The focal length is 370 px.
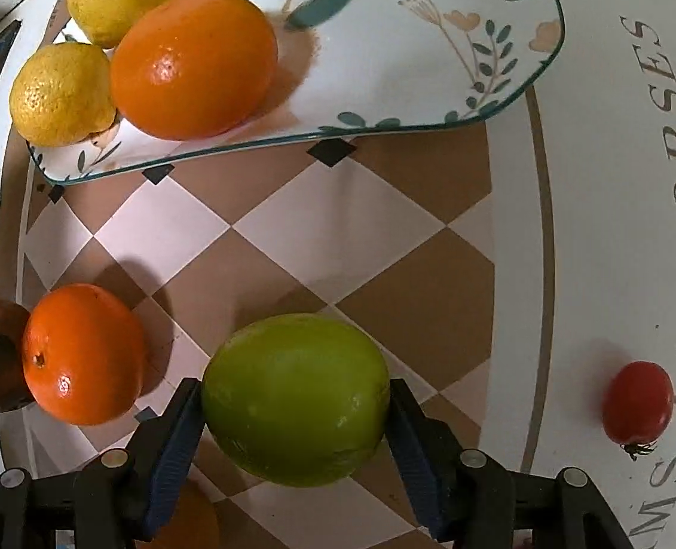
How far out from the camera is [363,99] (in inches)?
4.81

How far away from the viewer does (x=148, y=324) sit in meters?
0.15

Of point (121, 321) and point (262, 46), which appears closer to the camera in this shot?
point (262, 46)

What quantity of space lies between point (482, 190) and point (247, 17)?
0.10m

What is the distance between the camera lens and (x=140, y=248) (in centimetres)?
15.0

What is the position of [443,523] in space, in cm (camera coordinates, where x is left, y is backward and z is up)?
(-2.2, -5.8, -4.8)

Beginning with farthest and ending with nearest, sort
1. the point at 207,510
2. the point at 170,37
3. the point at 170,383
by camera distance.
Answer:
the point at 170,383 > the point at 207,510 > the point at 170,37

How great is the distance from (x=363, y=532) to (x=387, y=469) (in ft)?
0.11

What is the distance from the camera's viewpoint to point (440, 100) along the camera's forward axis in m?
0.11

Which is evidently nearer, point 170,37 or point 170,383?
point 170,37

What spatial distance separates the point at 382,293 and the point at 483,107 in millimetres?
72

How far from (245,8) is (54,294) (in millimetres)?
131

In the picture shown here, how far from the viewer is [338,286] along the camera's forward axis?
5.24 inches

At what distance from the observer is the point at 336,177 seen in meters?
0.14

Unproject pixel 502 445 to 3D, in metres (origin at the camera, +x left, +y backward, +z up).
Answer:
(-0.064, -0.118, -0.062)

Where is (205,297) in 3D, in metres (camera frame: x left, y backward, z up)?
(0.053, -0.142, -0.009)

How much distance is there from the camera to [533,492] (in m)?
0.06

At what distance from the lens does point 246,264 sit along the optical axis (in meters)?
0.14

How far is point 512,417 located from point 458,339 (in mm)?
38

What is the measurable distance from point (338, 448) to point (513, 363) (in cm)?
7.2

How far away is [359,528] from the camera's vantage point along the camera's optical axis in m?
0.12

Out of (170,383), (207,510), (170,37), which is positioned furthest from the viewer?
(170,383)

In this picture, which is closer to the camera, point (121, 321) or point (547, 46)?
point (547, 46)
